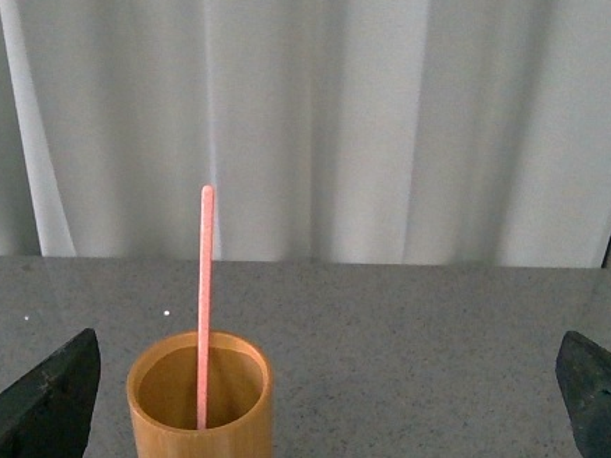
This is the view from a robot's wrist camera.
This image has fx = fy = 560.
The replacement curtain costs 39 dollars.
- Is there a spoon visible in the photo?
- No, there is not.
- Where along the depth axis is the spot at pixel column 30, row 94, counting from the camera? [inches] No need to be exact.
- 21 inches
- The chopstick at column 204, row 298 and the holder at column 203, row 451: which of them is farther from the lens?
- the chopstick
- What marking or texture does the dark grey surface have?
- A fine speckled texture
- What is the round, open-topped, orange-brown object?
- It appears to be a cup.
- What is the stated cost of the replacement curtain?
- 39 dollars
